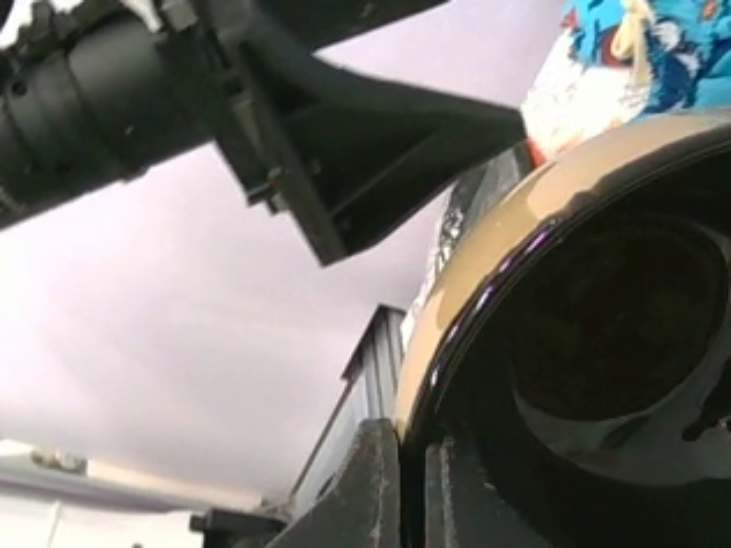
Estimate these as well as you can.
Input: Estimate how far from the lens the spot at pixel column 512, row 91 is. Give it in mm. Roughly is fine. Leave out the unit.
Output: 720
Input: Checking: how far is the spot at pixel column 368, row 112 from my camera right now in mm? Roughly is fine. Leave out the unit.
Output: 287
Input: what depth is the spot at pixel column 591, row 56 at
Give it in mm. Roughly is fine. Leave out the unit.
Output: 571
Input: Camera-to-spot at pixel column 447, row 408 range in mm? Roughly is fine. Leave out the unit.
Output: 127
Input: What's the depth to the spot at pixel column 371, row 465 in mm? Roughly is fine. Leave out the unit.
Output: 117
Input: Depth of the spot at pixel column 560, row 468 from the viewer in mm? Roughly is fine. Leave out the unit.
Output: 185
